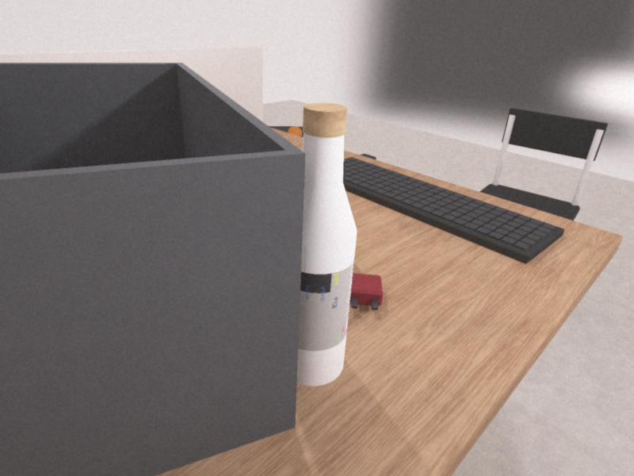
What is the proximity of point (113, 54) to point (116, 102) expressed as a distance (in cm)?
41.5

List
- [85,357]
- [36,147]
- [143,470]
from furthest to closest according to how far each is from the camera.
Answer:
[36,147]
[143,470]
[85,357]

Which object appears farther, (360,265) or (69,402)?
(360,265)

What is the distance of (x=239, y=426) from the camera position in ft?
1.04

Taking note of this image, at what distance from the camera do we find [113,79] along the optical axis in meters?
0.53

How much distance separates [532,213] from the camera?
74.3cm

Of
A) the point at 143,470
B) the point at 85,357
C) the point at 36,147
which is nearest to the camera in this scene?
the point at 85,357

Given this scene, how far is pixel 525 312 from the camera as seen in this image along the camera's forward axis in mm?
493

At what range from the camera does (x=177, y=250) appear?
235 millimetres

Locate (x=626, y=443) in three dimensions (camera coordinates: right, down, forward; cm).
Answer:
(103.5, 68.8, 147.0)

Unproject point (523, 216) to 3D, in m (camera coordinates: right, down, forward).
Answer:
(0.322, -0.033, 0.686)

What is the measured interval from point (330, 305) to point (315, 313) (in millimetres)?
14

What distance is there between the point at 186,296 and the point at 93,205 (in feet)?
0.24

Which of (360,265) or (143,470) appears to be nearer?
(143,470)

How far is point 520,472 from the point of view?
1.36 m

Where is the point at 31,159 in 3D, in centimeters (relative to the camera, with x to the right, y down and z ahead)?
(-34.5, -9.5, 53.1)

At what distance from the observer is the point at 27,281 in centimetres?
21.0

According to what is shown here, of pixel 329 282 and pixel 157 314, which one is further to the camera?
pixel 329 282

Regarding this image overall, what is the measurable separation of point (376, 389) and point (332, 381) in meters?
0.04

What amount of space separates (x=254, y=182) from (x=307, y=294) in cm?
12.8

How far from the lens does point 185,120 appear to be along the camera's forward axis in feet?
1.84

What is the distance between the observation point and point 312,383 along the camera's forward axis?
0.38m

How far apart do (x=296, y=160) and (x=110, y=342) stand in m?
0.14
